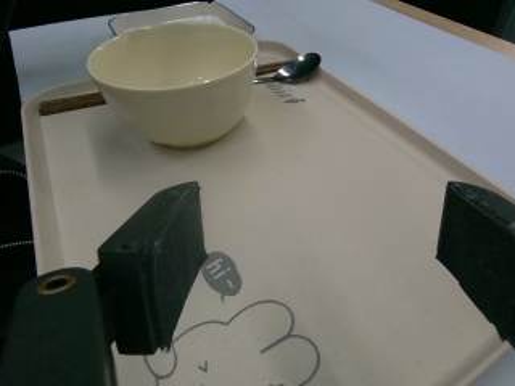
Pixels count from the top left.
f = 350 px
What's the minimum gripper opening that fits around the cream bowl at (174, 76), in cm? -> about 10.2 cm
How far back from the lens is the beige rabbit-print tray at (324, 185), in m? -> about 0.250 m
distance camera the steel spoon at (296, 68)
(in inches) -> about 14.0 in
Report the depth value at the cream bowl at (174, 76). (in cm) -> about 31.5 cm
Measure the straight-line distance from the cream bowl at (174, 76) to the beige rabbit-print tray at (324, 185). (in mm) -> about 177 mm
